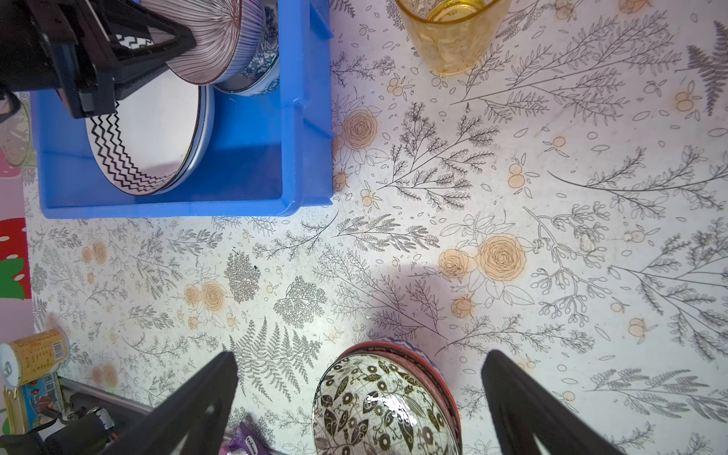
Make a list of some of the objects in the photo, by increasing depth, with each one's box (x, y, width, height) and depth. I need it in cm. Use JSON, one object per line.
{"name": "yellow glass cup", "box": [396, 0, 115, 75], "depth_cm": 16.9}
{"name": "blue patterned bowl", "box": [141, 0, 123, 85], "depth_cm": 21.9}
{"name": "floral patterned bowl", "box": [313, 339, 149, 116], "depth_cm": 23.2}
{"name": "blue patterned bowl", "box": [214, 0, 65, 96], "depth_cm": 24.2}
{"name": "blue plastic bin", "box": [31, 0, 302, 218], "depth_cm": 30.6}
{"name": "white zigzag plate", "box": [86, 71, 128, 125], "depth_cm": 34.5}

